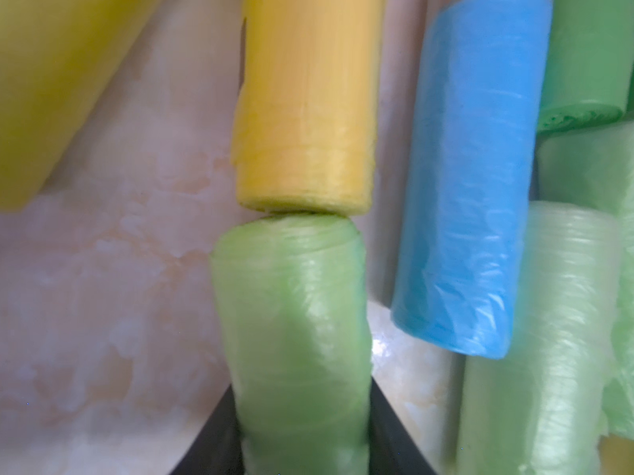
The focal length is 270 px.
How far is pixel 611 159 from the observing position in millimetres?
118

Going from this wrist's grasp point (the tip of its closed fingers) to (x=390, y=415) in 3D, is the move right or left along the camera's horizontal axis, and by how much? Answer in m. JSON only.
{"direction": "right", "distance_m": 0.025}

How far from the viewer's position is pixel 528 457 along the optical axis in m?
0.11

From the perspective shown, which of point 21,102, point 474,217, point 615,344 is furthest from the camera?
point 615,344

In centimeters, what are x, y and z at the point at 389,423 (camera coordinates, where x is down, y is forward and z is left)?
(4.6, 7.1, -1.9)

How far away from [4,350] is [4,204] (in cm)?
5.3

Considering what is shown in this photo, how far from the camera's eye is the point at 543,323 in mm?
106

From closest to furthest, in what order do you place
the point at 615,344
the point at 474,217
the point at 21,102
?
the point at 21,102 < the point at 474,217 < the point at 615,344

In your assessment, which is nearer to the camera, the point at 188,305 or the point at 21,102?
the point at 21,102

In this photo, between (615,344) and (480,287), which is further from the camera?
(615,344)

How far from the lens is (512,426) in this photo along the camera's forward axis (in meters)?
0.11

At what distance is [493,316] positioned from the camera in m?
0.09

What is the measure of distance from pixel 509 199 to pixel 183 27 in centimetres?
13.2

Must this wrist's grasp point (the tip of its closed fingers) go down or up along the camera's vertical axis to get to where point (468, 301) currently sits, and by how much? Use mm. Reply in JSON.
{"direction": "up", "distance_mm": 30}

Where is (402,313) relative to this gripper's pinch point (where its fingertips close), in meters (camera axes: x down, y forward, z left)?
(-0.023, 0.008, -0.037)

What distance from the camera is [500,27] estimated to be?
0.09 m

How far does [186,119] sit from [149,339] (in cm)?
8.1

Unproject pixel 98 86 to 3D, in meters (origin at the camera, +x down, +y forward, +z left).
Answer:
(-0.044, 0.080, 0.069)

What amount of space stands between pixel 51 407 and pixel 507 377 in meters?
0.17

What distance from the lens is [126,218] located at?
0.10 metres

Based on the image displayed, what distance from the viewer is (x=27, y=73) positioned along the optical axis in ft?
0.20

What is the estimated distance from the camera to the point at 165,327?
102 millimetres

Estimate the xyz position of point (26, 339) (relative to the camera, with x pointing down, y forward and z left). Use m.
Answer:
(0.034, 0.089, 0.103)

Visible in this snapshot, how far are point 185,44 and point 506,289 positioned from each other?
14.4cm

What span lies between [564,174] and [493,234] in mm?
73

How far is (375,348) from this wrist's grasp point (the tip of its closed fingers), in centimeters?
4.6
